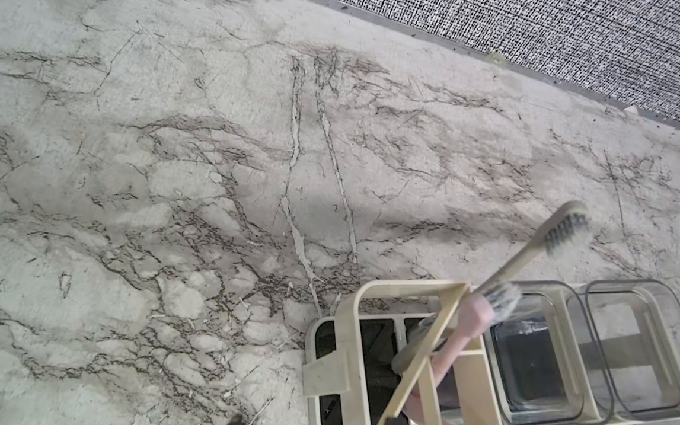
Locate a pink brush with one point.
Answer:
[476, 318]

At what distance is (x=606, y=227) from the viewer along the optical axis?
0.44 m

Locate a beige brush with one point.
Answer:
(521, 262)

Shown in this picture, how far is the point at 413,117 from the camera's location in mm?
419

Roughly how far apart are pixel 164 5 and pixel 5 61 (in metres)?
0.15

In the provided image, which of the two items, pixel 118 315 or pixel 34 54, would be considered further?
pixel 34 54

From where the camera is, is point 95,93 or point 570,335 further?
point 95,93

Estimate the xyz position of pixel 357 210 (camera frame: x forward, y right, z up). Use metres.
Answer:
(0.355, 0.015, 0.002)

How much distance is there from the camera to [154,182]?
0.31m

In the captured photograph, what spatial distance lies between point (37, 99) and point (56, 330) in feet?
0.58

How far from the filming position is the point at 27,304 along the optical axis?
9.71 inches

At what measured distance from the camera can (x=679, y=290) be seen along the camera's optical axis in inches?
17.08

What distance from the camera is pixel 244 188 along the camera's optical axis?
1.080ft

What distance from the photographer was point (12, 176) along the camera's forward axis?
27.4 cm

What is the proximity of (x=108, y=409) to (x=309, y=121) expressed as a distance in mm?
267

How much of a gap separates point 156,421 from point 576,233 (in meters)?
0.25

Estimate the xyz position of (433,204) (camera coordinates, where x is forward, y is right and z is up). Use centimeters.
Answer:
(38.2, 8.7, 0.7)

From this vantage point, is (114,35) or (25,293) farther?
(114,35)

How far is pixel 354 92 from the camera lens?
0.41 meters
